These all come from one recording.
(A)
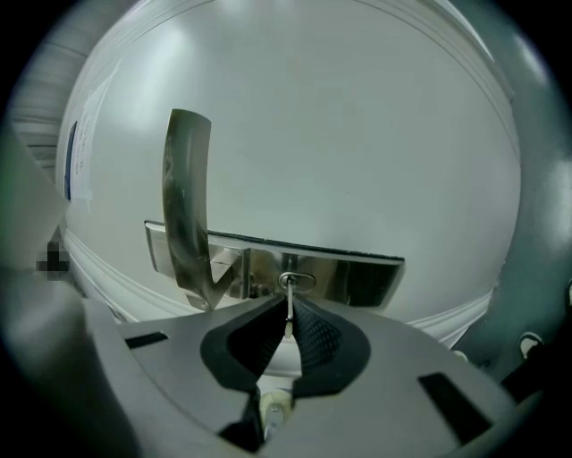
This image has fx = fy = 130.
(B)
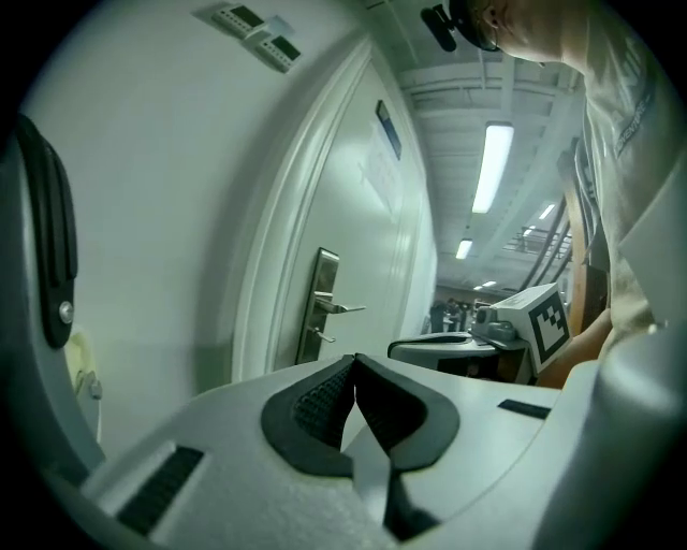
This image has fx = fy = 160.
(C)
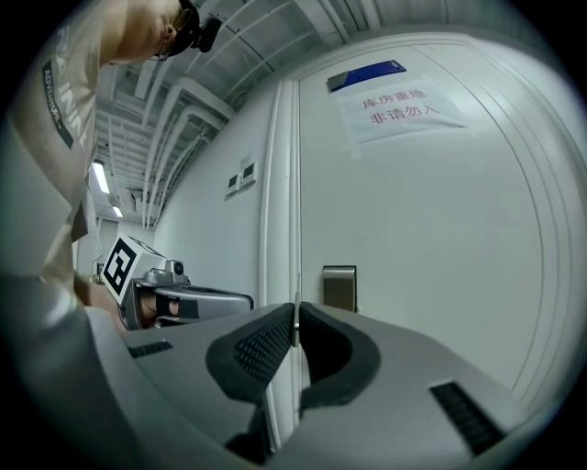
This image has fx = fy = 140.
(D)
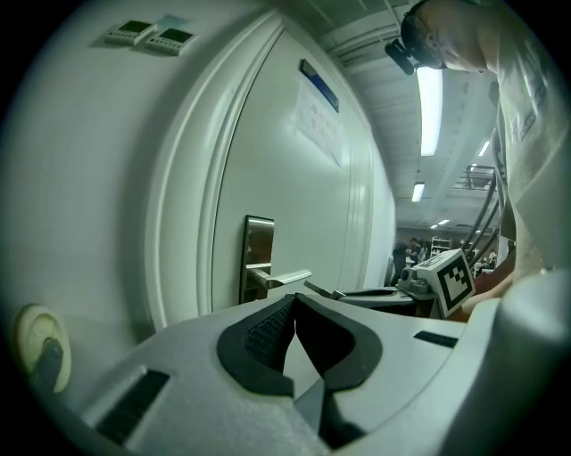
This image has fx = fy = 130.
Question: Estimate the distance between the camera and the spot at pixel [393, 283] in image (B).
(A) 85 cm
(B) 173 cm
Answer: A

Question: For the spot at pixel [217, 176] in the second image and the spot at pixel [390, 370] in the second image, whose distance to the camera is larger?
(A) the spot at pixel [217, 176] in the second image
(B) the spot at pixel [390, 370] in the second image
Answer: A

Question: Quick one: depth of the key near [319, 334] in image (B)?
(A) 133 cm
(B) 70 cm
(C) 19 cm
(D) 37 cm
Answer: D

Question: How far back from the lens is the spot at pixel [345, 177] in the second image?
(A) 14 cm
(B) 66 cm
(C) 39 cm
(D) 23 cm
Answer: C

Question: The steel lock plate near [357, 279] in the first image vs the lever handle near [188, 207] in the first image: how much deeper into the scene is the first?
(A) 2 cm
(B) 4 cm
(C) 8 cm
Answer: C

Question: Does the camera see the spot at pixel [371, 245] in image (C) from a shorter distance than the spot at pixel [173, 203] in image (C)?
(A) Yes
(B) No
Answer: A

